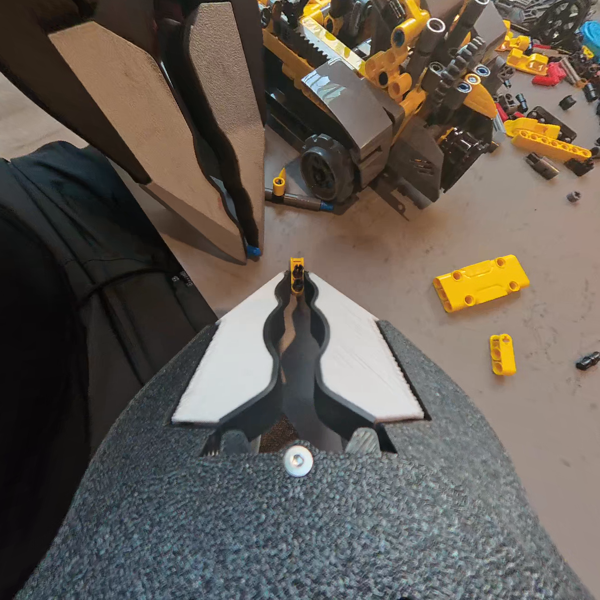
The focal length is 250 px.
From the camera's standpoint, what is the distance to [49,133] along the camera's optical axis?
3.100ft

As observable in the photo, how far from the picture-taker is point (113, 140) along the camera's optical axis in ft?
0.277

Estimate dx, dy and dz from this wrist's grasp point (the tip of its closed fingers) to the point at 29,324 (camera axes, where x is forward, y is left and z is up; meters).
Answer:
(0.033, 0.199, -0.032)

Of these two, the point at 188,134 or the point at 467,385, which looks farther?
the point at 467,385

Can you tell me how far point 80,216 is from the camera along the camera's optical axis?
0.872ft

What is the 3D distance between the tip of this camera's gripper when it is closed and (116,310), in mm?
194

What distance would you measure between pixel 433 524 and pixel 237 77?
151 millimetres

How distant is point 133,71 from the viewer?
0.082 meters

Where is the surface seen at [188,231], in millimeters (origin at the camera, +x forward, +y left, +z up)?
(158, 70, 43)

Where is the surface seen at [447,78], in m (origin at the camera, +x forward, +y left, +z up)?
(0.115, -0.067, 0.102)

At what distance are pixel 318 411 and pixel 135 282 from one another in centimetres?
26.1

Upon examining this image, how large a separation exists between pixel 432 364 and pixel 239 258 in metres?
0.110

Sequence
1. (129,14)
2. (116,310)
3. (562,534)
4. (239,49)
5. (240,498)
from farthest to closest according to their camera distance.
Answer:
(116,310)
(562,534)
(239,49)
(129,14)
(240,498)

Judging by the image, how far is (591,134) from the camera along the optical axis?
0.205 m

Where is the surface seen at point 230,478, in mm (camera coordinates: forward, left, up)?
(49, 14, -35)

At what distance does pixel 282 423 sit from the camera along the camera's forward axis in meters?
0.137

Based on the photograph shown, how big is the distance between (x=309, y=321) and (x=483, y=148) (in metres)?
0.134

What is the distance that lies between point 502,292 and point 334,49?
16.6cm

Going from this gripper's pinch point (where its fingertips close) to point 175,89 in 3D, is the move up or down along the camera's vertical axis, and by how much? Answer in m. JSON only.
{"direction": "up", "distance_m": 0.074}

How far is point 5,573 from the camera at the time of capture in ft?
0.621

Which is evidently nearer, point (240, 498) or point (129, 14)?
point (240, 498)

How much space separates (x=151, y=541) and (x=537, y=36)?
16.12 inches

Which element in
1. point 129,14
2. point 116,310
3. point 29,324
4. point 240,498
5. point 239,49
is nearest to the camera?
point 240,498

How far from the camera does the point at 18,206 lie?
0.242 metres

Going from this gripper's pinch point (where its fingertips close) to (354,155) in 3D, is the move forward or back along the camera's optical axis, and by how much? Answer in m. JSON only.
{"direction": "back", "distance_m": 0.033}

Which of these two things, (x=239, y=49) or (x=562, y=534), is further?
(x=562, y=534)

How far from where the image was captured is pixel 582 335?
16.0cm
